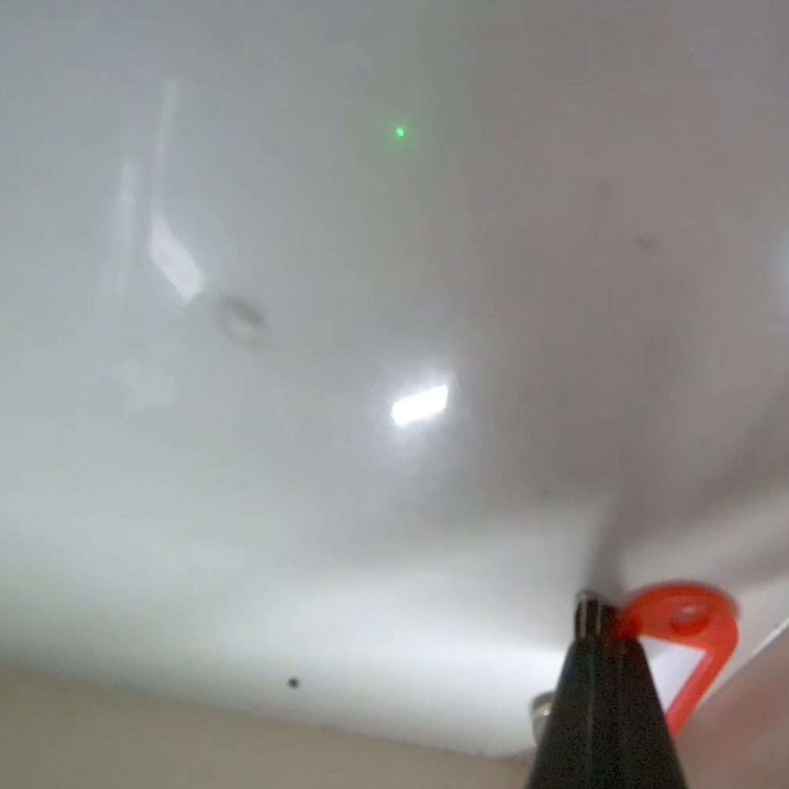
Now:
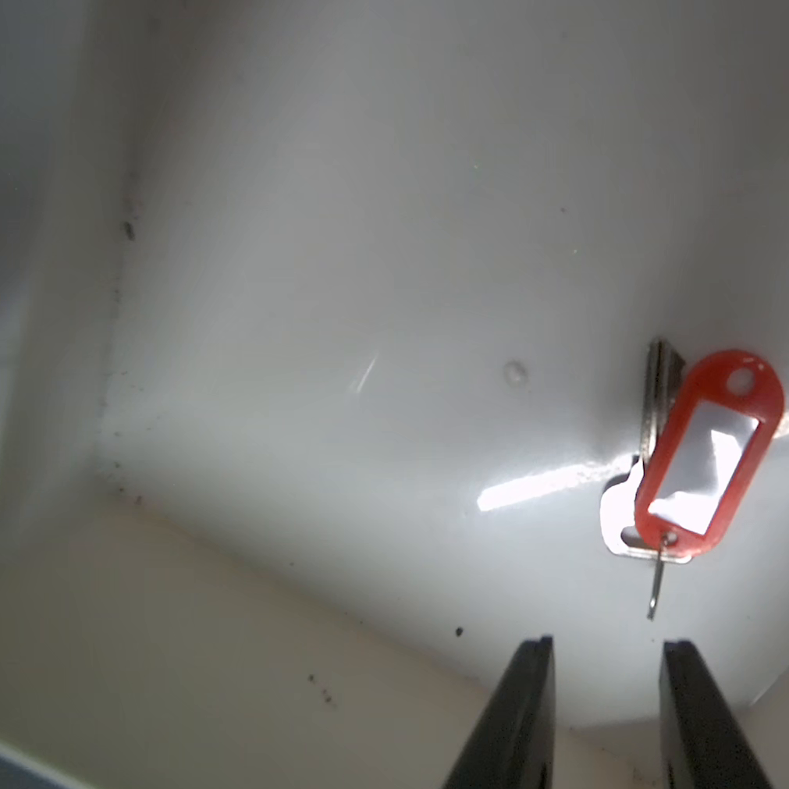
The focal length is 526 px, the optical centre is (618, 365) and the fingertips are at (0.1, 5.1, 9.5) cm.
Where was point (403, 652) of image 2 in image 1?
[222, 714]
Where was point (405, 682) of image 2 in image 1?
[225, 760]
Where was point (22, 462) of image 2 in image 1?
out of view
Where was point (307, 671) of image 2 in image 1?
out of view
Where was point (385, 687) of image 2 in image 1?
[188, 778]
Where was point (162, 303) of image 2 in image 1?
out of view
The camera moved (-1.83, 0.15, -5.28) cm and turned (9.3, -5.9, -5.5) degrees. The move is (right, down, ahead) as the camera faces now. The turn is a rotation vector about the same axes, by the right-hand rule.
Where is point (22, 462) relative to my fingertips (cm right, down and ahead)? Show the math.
In image 1: out of view, so can't triangulate
Depth by eye ≈ 13.1 cm
Right of the camera = (x − centre x) × depth ÷ focal length = (22 − 618) × 13.1 ÷ 526 = -14.8 cm
Down from the camera = (y − centre y) × depth ÷ focal length = (462 − 365) × 13.1 ÷ 526 = 2.4 cm
Offset = (right, down, depth) − fingertips = (-14.8, 2.4, 13.1) − (0.1, 5.1, 9.5) = (-14.9, -2.7, 3.6) cm
Between the fingers? no
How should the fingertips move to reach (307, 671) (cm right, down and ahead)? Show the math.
In image 1: out of view, so can't triangulate
Depth by eye ≈ 14.0 cm
Right of the camera ≈ -8.3 cm
Down from the camera ≈ 7.6 cm
Offset = (right, down, depth) − fingertips = (-8.3, 7.6, 14.0) − (0.1, 5.1, 9.5) = (-8.4, 2.5, 4.5) cm
Between the fingers? no
